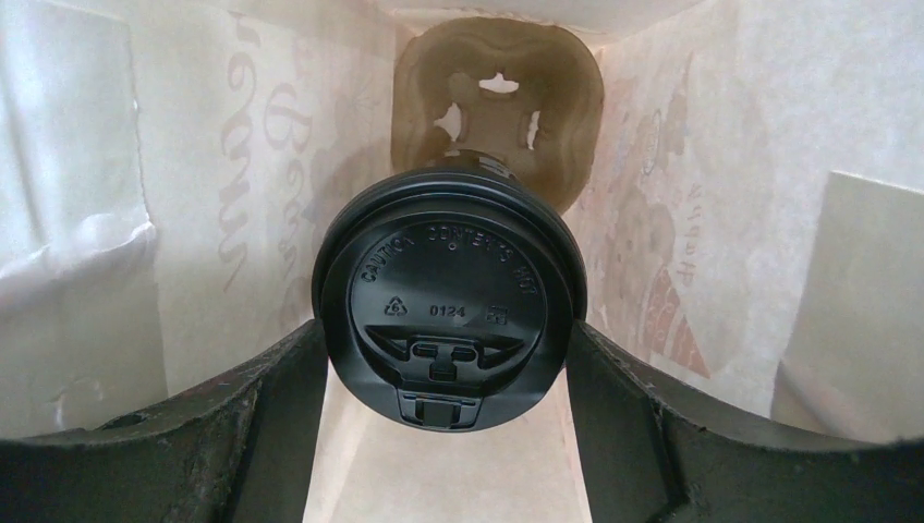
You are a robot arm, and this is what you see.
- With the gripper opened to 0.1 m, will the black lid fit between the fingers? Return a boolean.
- True
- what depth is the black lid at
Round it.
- 0.13 m.
